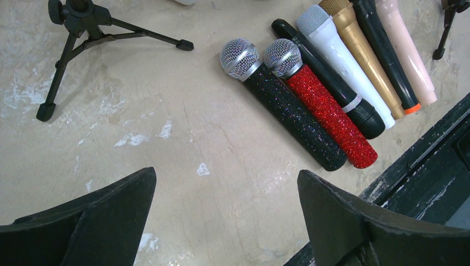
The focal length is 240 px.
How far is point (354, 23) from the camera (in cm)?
37.0
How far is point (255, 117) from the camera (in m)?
0.346
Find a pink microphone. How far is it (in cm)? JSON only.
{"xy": [415, 63], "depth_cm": 41.0}
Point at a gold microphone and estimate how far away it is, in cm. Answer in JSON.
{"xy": [364, 54], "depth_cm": 38.1}
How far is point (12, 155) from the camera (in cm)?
25.6
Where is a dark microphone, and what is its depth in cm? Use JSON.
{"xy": [244, 66], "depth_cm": 30.0}
